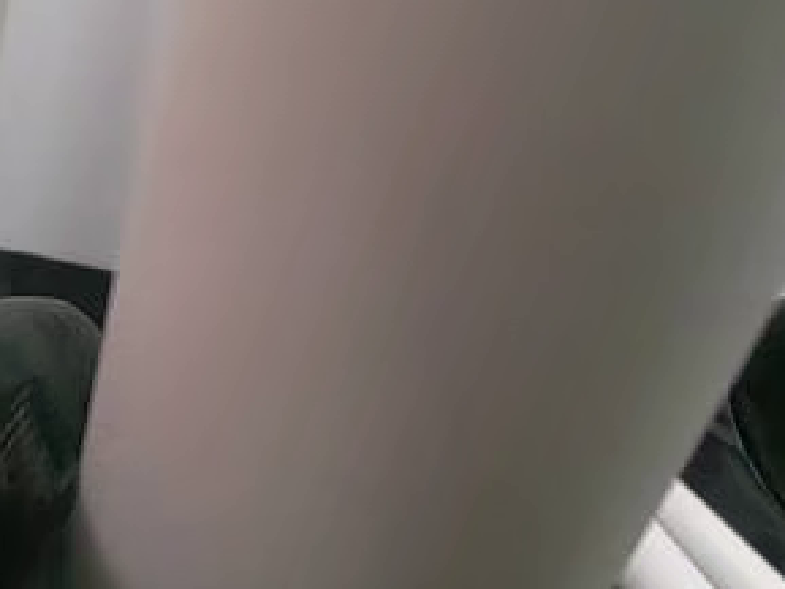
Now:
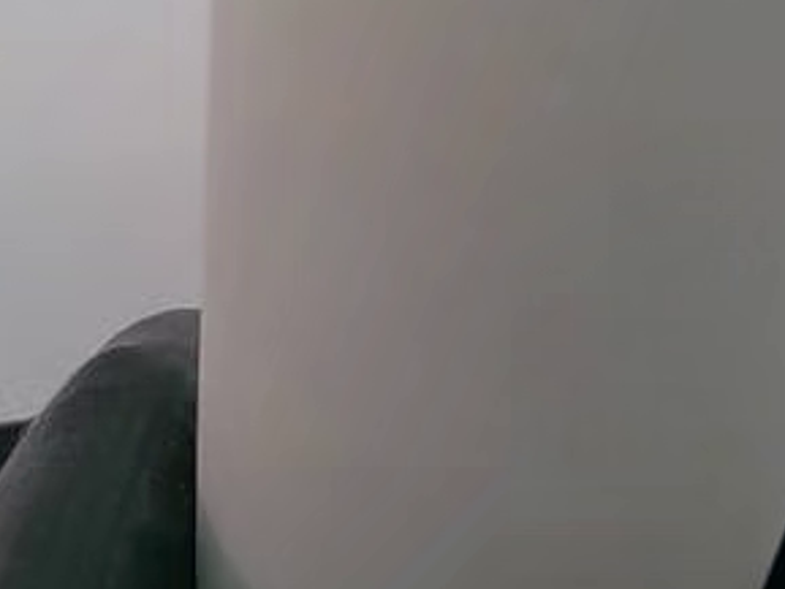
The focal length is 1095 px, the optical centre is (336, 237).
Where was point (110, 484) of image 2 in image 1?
on the gripper
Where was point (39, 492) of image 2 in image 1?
on the gripper
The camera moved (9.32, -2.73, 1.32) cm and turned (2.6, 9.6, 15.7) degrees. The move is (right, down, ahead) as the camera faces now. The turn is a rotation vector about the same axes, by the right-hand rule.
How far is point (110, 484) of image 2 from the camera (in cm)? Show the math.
Match in image 1: it moves with the camera, so can't triangulate
Estimated depth ≈ 6.0 cm
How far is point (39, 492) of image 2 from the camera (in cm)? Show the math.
Match in image 1: it moves with the camera, so can't triangulate
Estimated depth ≈ 6.0 cm
